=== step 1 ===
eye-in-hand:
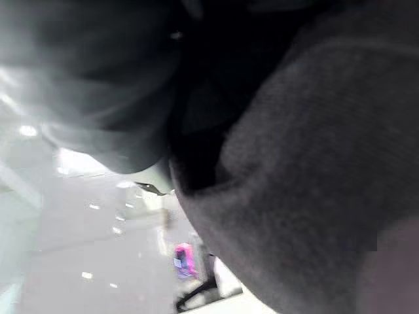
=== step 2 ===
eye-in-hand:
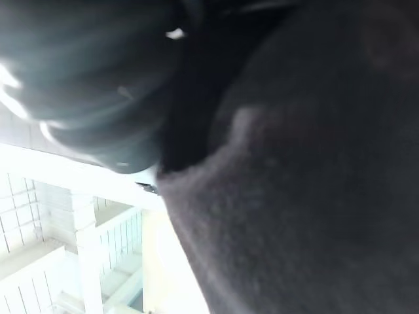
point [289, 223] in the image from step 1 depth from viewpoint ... 87 millimetres
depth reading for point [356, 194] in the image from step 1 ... 75 millimetres
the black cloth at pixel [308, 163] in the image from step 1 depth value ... 86 millimetres
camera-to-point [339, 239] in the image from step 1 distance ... 75 millimetres
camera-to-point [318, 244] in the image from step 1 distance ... 79 millimetres
